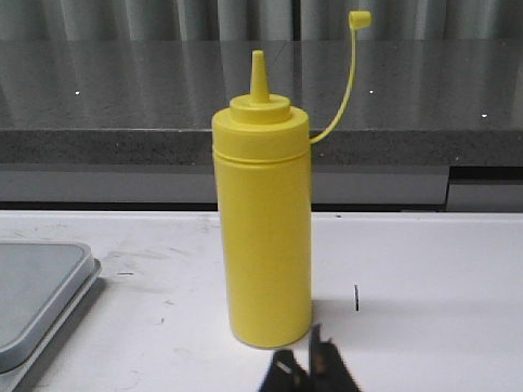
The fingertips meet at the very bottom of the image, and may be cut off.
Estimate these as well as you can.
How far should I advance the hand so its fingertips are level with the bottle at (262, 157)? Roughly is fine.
22cm
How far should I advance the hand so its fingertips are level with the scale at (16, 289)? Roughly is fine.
26cm
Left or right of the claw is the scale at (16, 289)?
left
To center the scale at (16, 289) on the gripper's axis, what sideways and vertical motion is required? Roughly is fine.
21cm to the left / 10cm down
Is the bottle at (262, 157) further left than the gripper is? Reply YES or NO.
YES
